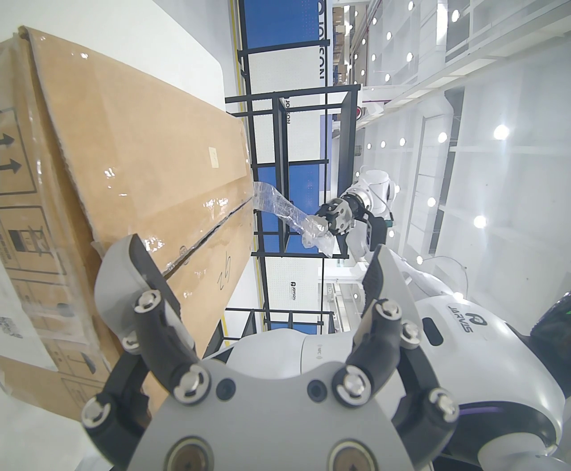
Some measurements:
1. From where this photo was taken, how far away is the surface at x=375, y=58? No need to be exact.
4.5 metres
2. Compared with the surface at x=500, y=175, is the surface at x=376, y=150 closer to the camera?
nope
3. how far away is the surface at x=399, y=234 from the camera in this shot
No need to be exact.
5.0 metres
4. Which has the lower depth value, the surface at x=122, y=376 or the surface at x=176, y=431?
the surface at x=176, y=431
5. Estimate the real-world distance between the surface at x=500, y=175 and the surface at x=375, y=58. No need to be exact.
3.6 metres
